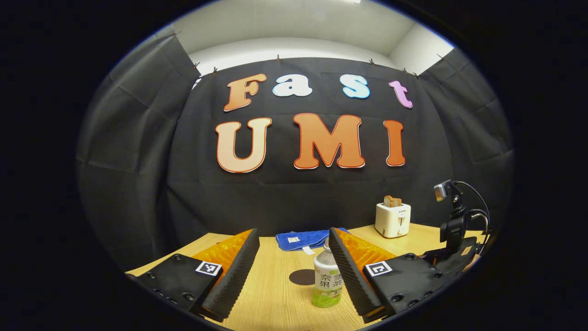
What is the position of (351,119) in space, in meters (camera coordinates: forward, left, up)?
(0.698, -0.307, 0.296)

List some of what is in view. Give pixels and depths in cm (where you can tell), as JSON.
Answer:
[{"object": "dark round coaster", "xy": [302, 276], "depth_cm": 30.5}, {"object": "clear water bottle", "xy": [327, 280]}, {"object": "wooden table", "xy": [271, 299]}]

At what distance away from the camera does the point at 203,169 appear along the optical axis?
64.8 cm

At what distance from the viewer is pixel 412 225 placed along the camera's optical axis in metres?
0.53

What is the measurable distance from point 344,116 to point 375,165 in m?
0.34

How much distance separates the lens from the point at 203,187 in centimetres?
64.0

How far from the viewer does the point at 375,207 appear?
671mm

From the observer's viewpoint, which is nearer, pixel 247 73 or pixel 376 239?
pixel 376 239

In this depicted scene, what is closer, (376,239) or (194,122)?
(376,239)

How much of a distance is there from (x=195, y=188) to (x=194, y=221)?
0.21 meters

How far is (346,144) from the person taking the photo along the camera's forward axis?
26.96 inches

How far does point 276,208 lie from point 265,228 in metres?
0.13

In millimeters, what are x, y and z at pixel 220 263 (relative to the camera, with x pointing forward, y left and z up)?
(71, 50, -74)

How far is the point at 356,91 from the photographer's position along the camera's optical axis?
29.86 inches

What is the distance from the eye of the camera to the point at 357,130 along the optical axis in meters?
0.69

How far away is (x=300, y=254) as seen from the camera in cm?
46.8

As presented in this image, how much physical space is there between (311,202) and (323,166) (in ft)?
0.65
